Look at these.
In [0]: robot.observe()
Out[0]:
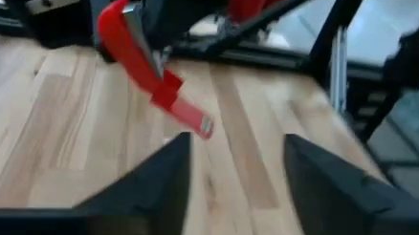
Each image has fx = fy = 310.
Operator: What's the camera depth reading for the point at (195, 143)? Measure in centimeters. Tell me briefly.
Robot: 41.3 cm from the camera.
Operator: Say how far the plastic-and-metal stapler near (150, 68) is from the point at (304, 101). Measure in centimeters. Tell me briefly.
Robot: Approximately 47.9 cm.
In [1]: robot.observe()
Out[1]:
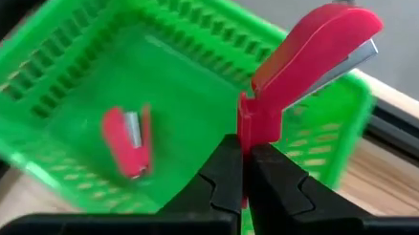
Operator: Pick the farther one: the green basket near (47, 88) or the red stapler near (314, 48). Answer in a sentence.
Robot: That's the green basket.
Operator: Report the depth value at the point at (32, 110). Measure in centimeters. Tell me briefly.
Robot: 16.0 cm, roughly.
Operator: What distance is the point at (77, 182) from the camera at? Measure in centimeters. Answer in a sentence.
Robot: The camera is 13.7 cm from the point at (77, 182).
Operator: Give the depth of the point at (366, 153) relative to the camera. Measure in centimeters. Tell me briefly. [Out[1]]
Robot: Somewhere near 19.5 cm.
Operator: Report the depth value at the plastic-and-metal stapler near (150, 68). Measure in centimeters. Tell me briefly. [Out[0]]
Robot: Looks like 13.0 cm.
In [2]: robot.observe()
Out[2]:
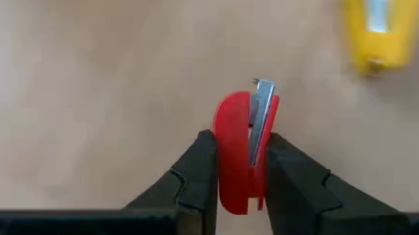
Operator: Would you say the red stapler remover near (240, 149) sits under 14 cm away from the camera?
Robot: yes
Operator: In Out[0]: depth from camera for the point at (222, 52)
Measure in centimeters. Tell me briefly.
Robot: About 57.7 cm from the camera.
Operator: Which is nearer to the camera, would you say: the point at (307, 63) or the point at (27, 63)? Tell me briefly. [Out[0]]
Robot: the point at (27, 63)
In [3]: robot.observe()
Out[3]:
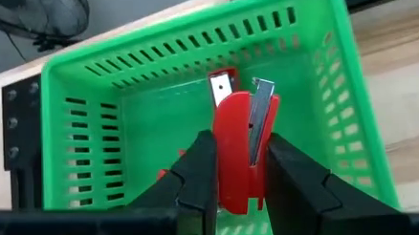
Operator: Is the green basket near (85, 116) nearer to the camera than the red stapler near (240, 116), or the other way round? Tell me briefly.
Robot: The red stapler, by the look of it.
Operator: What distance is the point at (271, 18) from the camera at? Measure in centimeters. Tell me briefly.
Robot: Estimated at 13.8 cm.
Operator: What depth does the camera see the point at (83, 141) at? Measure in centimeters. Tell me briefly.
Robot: Roughly 17.2 cm from the viewpoint.
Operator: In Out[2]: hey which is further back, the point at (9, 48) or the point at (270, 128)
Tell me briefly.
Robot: The point at (9, 48), by depth.
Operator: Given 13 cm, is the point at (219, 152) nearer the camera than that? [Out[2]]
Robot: yes
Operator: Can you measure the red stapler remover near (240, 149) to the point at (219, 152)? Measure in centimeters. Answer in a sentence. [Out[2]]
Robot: My estimate is 0.7 cm.
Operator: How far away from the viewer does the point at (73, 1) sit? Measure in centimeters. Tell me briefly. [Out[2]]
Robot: Roughly 14.5 cm.
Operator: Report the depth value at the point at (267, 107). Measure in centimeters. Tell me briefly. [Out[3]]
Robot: Somewhere near 10.0 cm.
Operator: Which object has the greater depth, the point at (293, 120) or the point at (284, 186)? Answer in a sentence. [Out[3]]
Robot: My answer is the point at (293, 120).
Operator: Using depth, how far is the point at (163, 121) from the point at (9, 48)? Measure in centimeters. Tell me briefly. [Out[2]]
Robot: Best guess: 8.4 cm.
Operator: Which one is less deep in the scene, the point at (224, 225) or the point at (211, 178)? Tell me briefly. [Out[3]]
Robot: the point at (211, 178)
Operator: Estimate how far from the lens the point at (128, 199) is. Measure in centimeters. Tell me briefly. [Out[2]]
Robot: 13.5 cm or so.
